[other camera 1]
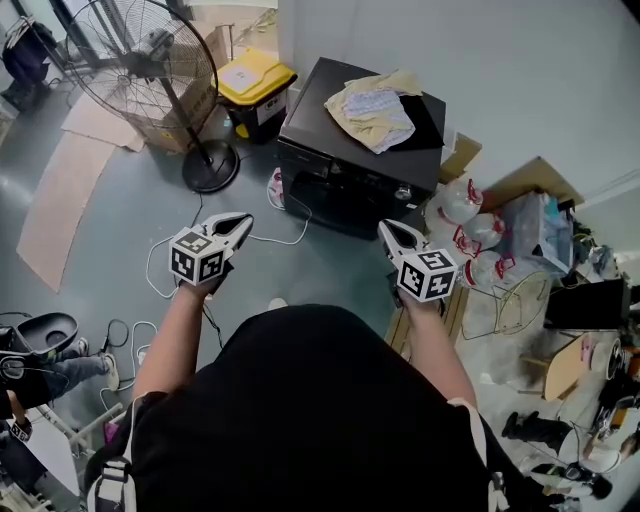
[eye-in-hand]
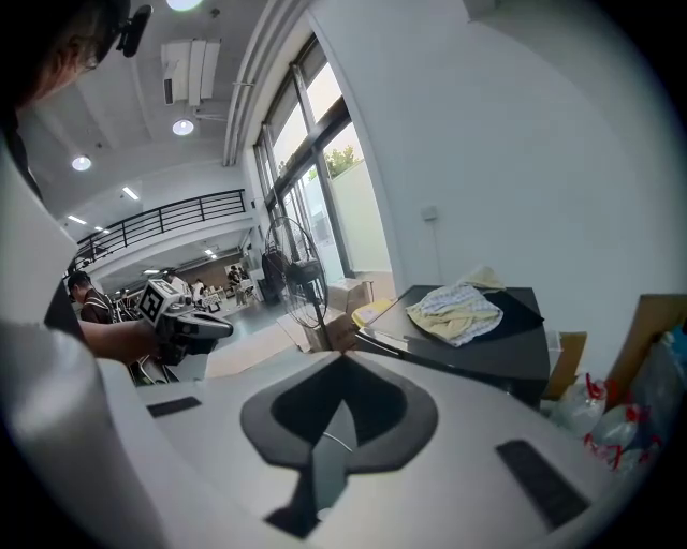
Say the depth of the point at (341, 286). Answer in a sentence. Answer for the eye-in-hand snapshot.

The distance between the lens and the point at (341, 286) is 1.77 m.

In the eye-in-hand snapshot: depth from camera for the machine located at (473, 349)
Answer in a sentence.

From the lens, the machine located at (473, 349) is about 0.34 m away.

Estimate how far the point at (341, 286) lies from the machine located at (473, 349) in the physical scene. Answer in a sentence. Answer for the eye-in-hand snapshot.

A string stretched from the machine located at (473, 349) to the point at (341, 286) would measure 1.48 m.

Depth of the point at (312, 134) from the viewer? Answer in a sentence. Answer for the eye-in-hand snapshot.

In camera coordinates, the point at (312, 134) has a depth of 1.72 m.

